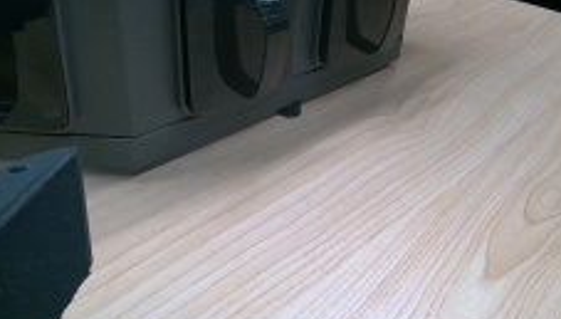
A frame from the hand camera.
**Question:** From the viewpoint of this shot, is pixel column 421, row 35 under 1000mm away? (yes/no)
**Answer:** yes

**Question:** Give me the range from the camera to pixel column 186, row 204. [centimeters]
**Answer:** 33.4

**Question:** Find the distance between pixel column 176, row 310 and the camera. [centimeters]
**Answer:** 26.3

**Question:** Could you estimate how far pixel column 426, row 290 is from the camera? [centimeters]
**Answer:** 28.5

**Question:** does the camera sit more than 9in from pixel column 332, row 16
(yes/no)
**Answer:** yes

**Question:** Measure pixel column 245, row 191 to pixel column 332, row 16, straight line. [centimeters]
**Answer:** 15.4

